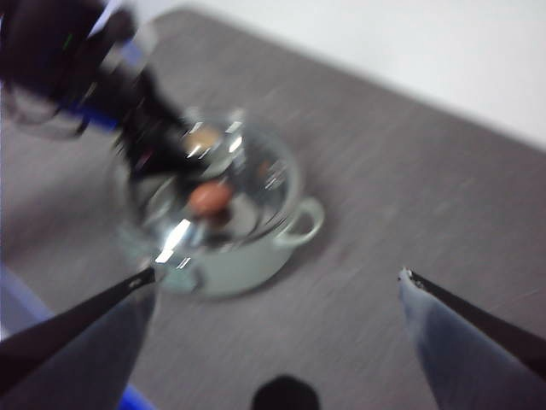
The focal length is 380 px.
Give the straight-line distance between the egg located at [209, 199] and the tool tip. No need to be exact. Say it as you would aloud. forty centimetres
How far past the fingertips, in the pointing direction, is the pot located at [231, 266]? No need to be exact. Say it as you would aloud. twenty-seven centimetres
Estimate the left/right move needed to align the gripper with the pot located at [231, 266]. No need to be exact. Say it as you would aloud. left by five centimetres
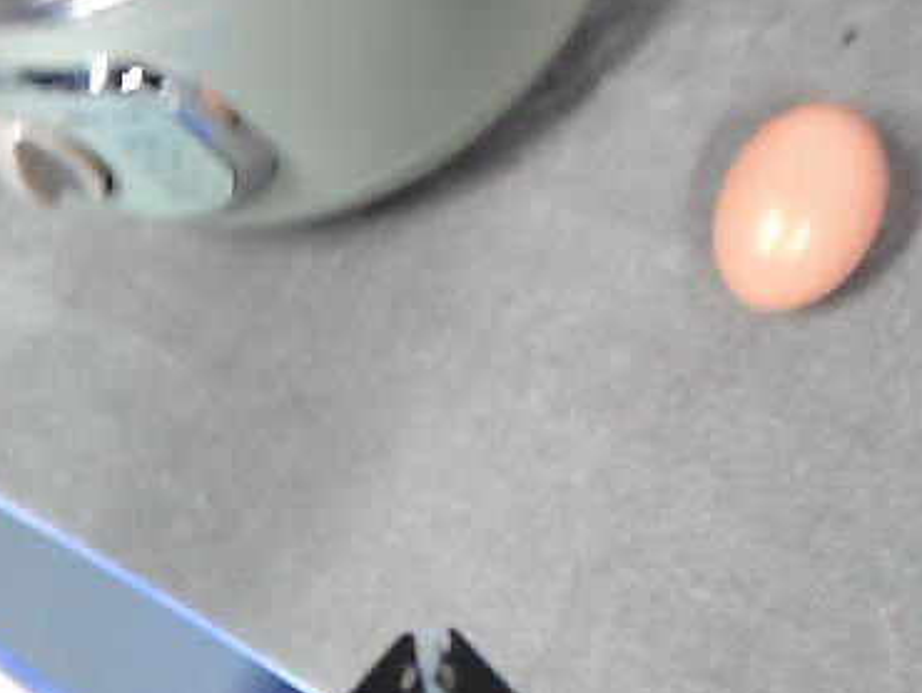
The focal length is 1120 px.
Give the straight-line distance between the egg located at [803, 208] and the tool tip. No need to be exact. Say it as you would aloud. twenty-one centimetres
